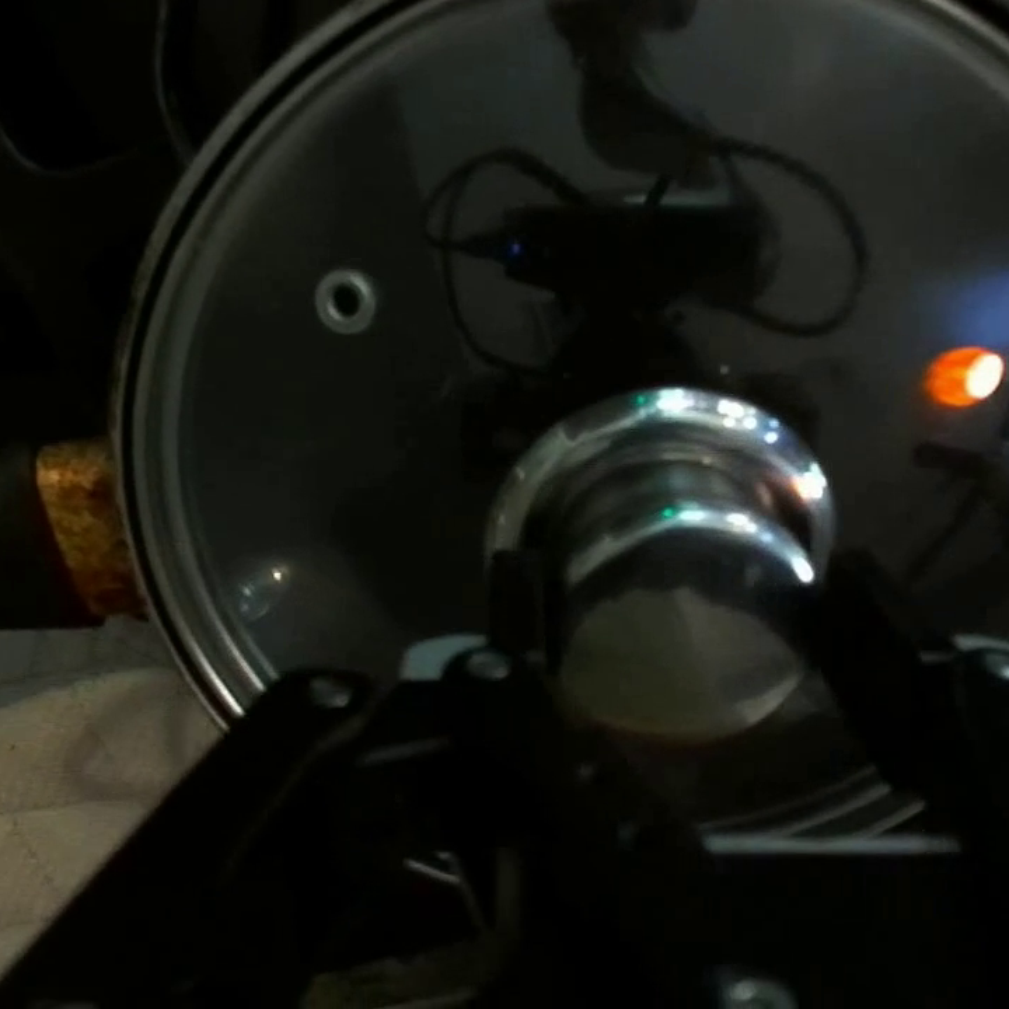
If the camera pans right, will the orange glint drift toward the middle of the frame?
Yes
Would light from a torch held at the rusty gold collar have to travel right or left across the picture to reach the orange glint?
Right
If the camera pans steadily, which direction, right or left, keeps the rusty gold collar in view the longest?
Left
